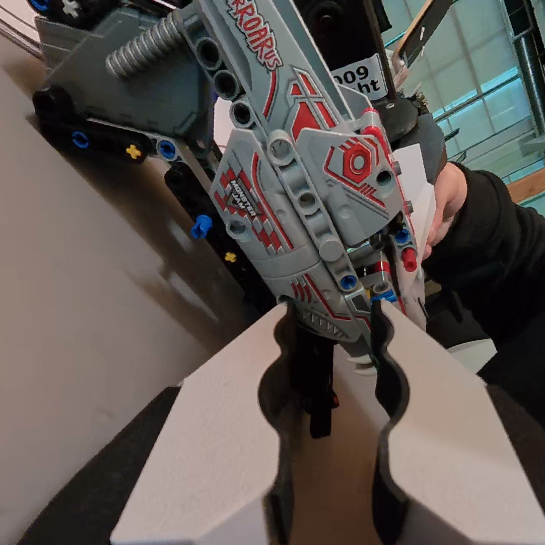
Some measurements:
How far back from the lens is the spot at <112, 365>?
A. 39 mm
B. 58 mm
C. 126 mm
D. 85 mm
-> C.
How far back from the lens is the spot at <113, 351>?
A. 63 mm
B. 31 mm
C. 128 mm
-> C.
How far back from the lens is the spot at <153, 537>?
A. 108 mm
B. 192 mm
C. 341 mm
D. 61 mm
-> D.
How far back from the lens is the spot at <527, 334>?
A. 1460 mm
B. 325 mm
C. 689 mm
-> B.
